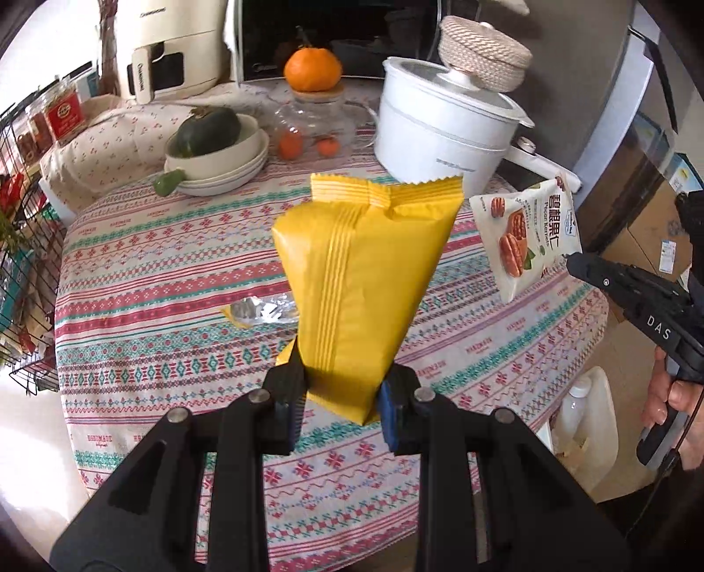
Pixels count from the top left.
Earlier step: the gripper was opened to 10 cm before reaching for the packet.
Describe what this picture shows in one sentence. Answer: A black gripper holds up a shiny packet over a table with a patterned cloth, with a white pot, bowls, a glass jar and other kitchen items at the back.
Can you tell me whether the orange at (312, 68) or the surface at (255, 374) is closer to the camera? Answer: surface at (255, 374)
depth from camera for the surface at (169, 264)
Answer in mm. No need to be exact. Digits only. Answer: 283
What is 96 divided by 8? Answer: 96 divided by 8 is 12.
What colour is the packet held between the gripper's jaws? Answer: Yellow
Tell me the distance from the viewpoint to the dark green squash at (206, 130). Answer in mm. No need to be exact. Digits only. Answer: 303
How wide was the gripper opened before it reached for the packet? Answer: 10 cm
